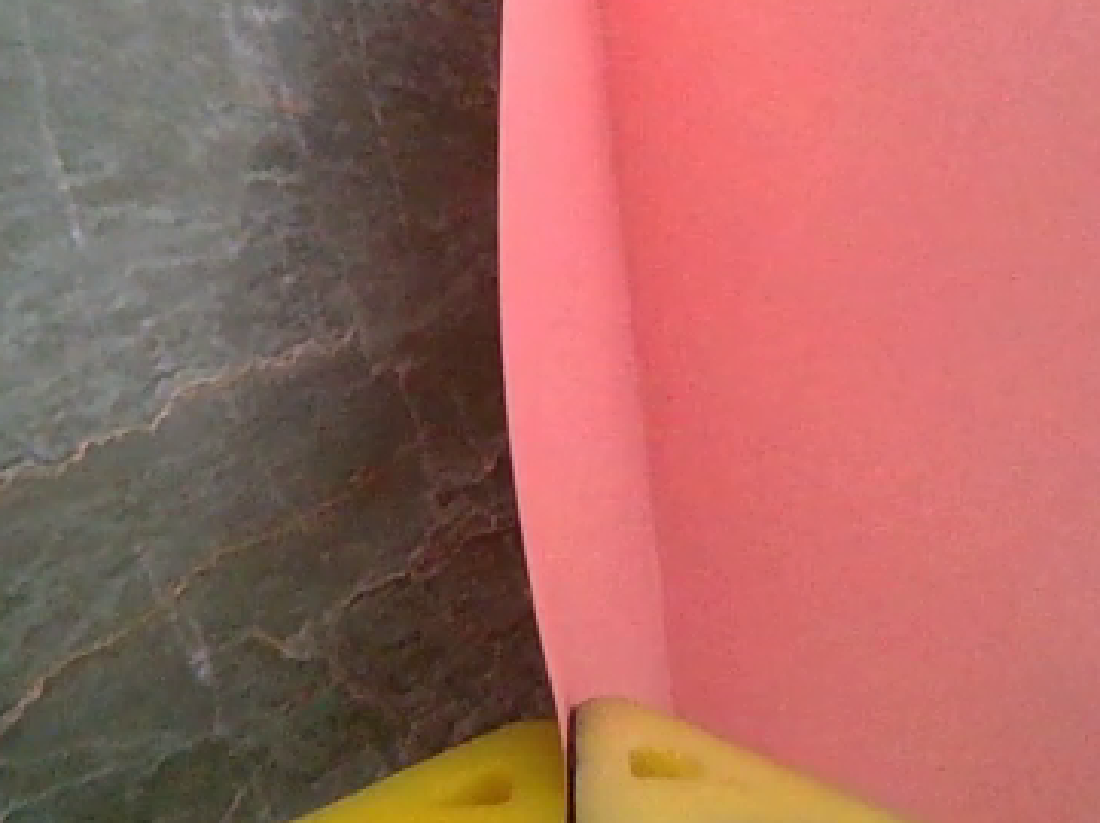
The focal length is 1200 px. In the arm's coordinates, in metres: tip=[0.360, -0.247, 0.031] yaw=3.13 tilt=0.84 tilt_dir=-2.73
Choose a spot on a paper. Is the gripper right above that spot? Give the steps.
Paper: pixel (991, 291)
Going straight down, the gripper lands at: (456, 699)
Error right in the picture ≈ 0.032 m
Error up in the picture ≈ 0.035 m
Picture right, in the arm's axes = (cos(yaw), sin(yaw)) = (cos(3.13), sin(3.13)) = (-1.000, 0.012)
Picture up, in the arm's axes = (-sin(yaw), cos(yaw)) = (-0.012, -1.000)
Move = error right · picture right + error up · picture up = 0.032 · (-1.000, 0.012) + 0.035 · (-0.012, -1.000) = (-0.032, -0.035) m
New position = tip + move = (0.360, -0.247) + (-0.032, -0.035) = (0.328, -0.282) m
Distance to move = √((-0.032)² + (-0.035)²) = 0.047 m
Lined up (within 0.02 m)? 0.047 ≥ 0.02, so no
